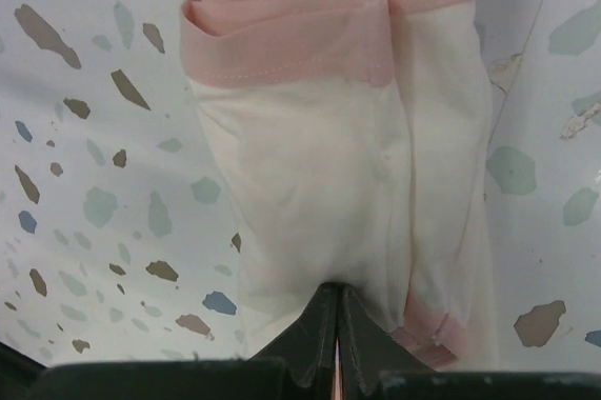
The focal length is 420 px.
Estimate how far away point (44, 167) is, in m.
0.190
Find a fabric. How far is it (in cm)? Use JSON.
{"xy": [343, 93], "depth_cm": 10.7}
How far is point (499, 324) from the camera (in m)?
0.138
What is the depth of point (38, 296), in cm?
25.1
